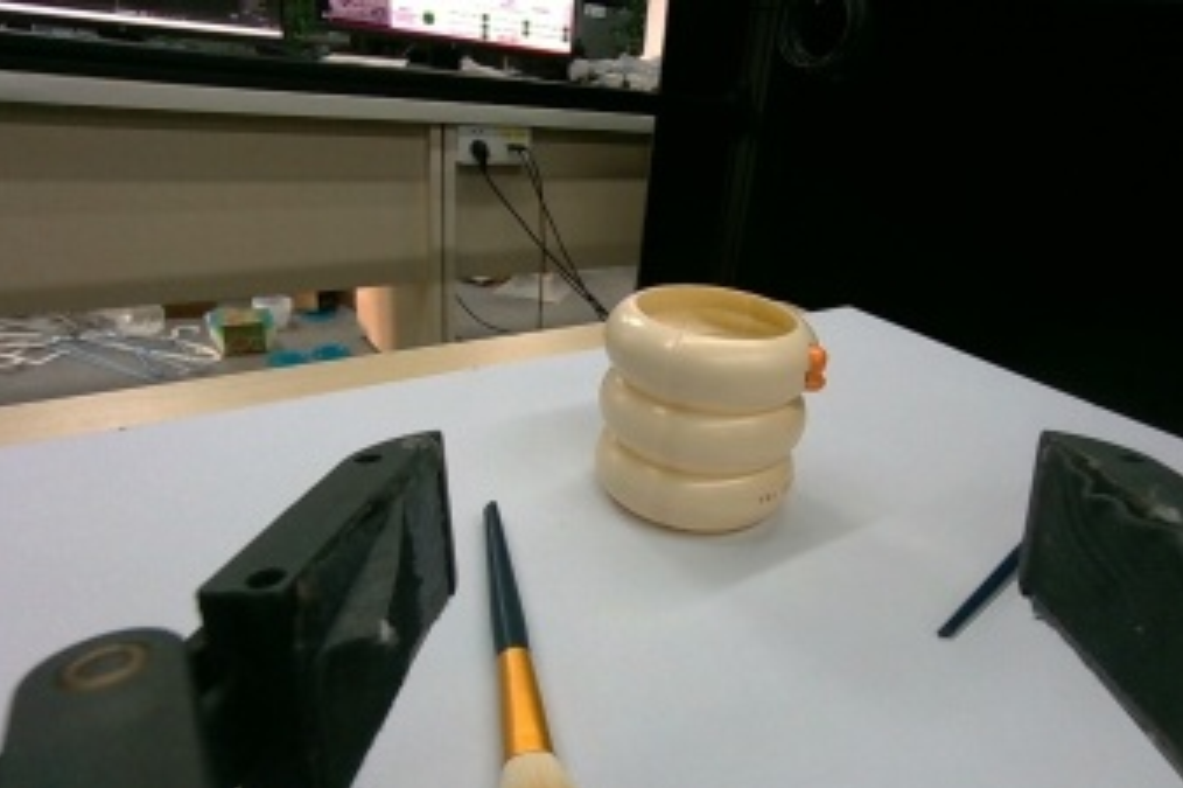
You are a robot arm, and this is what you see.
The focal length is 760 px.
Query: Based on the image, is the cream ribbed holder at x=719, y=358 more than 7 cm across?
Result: Yes
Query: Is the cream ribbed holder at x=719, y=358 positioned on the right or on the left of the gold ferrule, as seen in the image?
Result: Right
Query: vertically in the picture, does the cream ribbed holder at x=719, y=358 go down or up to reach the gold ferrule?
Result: Down
